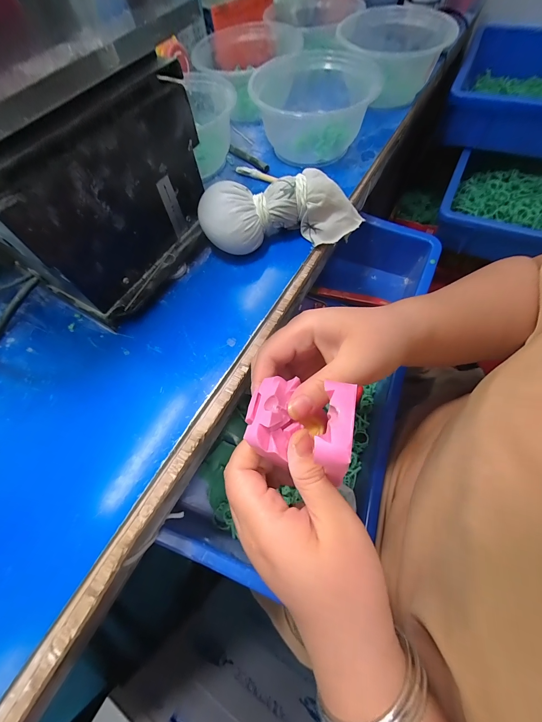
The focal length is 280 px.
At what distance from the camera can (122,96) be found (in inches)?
6.75

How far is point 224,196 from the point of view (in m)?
0.230

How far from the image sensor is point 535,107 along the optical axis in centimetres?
42.0

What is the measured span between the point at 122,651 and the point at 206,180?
1017mm

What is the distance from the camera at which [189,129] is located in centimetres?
21.8

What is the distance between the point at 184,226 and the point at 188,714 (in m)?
0.496

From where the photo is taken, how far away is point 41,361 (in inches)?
9.29

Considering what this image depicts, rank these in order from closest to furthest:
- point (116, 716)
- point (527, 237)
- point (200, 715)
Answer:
point (116, 716) < point (200, 715) < point (527, 237)

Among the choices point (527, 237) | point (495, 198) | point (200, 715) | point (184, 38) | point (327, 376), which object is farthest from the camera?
point (495, 198)

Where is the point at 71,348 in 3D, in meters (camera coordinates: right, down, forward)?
(-0.172, -0.011, 0.240)

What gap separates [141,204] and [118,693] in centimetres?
44.0

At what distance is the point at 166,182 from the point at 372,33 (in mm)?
414

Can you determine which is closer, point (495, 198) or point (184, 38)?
point (184, 38)

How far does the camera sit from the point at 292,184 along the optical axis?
9.51 inches

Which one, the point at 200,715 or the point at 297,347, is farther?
the point at 200,715

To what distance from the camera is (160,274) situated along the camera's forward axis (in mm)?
249

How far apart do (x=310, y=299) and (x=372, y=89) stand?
9.76 inches

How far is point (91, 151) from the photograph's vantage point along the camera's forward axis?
0.169 metres

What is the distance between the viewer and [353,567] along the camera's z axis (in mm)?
135

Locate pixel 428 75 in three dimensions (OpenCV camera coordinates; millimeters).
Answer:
(192, -349, 341)

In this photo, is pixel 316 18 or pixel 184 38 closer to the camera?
pixel 184 38

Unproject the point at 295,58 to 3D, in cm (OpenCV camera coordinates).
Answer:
(2.8, -34.5, 31.8)

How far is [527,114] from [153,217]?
58.9 cm
